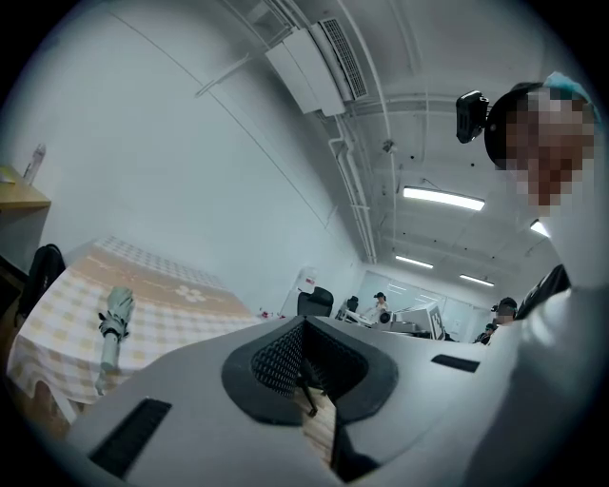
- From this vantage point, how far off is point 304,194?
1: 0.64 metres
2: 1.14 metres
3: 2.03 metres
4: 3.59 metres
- 3: 2.03 metres
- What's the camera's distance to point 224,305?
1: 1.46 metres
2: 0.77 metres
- 2: 0.77 metres
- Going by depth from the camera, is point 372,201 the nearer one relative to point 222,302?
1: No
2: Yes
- 1: No
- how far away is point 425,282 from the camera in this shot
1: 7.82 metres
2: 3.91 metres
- 2: 3.91 metres
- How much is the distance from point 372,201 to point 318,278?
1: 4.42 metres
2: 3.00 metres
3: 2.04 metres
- 3: 2.04 metres
